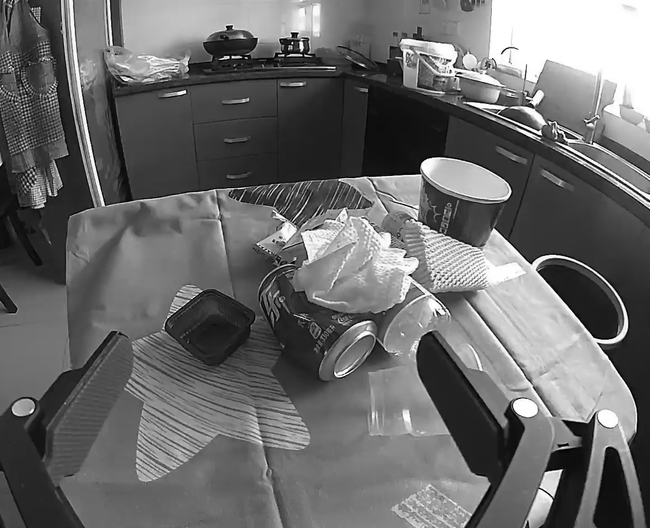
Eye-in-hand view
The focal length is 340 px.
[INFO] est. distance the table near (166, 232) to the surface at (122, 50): 1551 mm
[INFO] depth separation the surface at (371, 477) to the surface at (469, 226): 183 mm
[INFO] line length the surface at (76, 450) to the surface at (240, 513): 189 mm
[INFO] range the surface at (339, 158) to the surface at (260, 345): 1913 mm
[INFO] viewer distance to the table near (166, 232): 459 mm
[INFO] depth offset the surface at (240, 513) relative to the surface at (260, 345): -132 mm
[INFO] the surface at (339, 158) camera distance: 2085 mm
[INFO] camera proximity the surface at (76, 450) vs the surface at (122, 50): the surface at (76, 450)
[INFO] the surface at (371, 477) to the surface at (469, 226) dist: 313 mm
